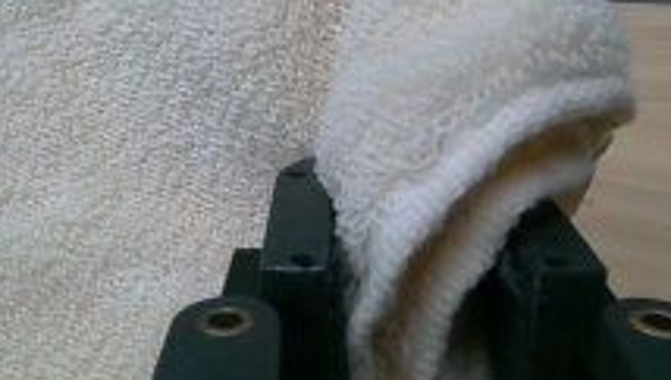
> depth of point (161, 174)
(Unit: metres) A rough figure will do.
0.11
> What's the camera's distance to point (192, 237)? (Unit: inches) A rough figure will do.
4
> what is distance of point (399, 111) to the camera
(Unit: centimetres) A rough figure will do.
8
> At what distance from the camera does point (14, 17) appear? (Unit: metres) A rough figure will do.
0.12
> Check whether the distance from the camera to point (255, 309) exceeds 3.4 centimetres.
Yes.
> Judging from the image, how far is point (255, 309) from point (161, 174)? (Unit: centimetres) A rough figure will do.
4
